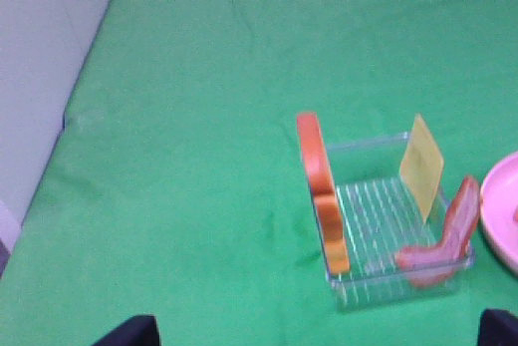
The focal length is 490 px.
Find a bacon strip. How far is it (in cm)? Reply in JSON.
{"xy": [461, 218], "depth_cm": 45.5}
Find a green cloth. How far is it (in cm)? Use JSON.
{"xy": [171, 211], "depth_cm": 58.0}
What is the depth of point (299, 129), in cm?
45.2
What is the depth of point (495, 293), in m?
0.471
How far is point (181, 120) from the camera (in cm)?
72.3
